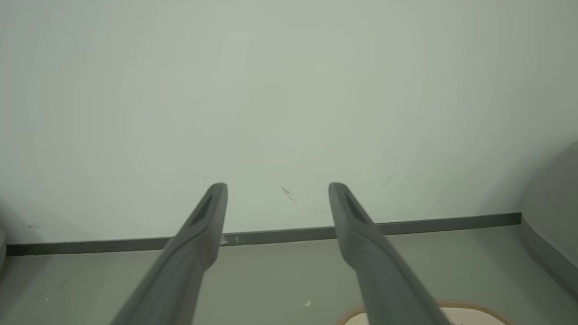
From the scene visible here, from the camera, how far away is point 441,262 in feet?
2.08

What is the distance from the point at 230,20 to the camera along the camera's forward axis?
1.467 feet

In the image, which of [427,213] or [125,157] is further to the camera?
[427,213]

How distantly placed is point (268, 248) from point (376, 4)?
0.60 metres

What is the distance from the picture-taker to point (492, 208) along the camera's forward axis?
2.293ft

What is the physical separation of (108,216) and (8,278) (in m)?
0.27

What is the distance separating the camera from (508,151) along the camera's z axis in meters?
0.60

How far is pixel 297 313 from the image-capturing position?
537mm

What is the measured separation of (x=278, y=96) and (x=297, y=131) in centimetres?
9.0

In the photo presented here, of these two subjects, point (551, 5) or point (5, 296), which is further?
point (5, 296)

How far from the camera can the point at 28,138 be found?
21.56 inches

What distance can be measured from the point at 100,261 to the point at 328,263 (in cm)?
58.7

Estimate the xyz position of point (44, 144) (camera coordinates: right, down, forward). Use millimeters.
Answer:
(-577, -42, 558)

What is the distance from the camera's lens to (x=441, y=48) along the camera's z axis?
0.48m

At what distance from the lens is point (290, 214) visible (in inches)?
27.24

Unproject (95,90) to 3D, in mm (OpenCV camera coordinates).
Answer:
(-404, -149, 501)

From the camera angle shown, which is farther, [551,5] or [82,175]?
[82,175]

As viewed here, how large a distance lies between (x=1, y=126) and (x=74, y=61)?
0.27 meters

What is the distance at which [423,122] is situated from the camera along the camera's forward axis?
1.838 feet

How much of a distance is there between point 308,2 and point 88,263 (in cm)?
80.4

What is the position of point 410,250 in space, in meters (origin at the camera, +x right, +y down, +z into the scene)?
(0.315, 0.229, 0.669)
